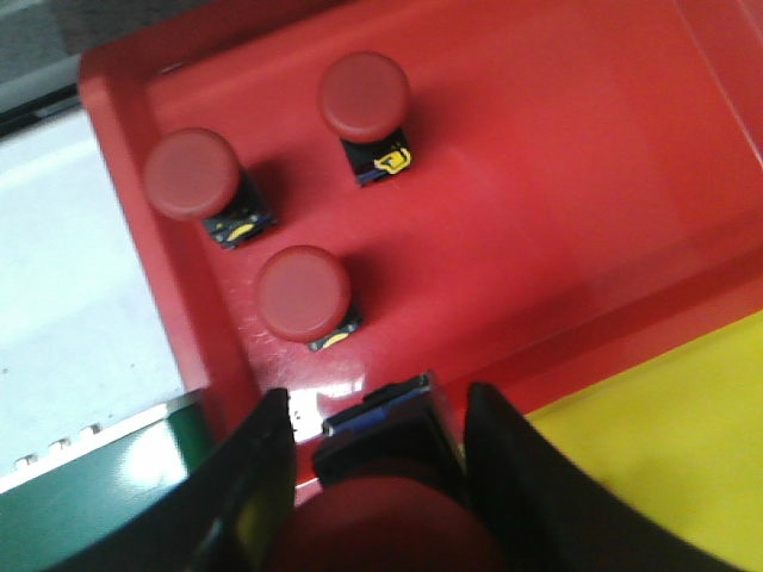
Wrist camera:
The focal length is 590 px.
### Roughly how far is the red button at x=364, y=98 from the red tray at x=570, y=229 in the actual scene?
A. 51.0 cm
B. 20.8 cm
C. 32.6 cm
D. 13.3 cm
D

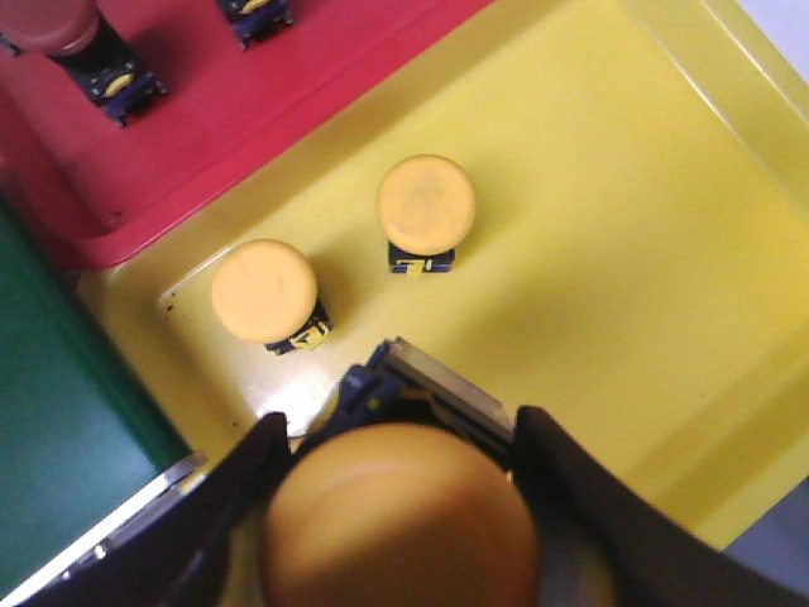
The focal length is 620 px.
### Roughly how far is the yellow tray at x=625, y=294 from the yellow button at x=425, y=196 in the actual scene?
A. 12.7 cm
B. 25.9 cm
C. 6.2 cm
A

